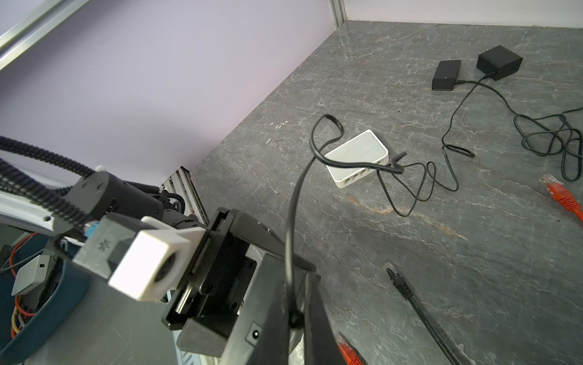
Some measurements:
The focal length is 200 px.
Input: Does the port at (341, 183) or the plug at (294, 314) sit farther from the camera?
Output: It would be the port.
Input: What depth does the camera see point (404, 102) at?
Output: Close to 0.419 metres.
Input: Depth estimate for point (445, 168), please.
Output: 0.319 metres, roughly.
Input: Depth estimate for point (182, 139), please.
Output: 0.623 metres.
Input: Which one is closer to the lens, point (431, 111) or point (209, 286), in this image?
Output: The nearer one is point (209, 286).
Input: What distance is point (484, 342) from the camera at?
Output: Somewhere near 0.215 metres.
Input: Say how far the port at (341, 183) is from the plug at (294, 314).
Output: It's about 0.308 metres.
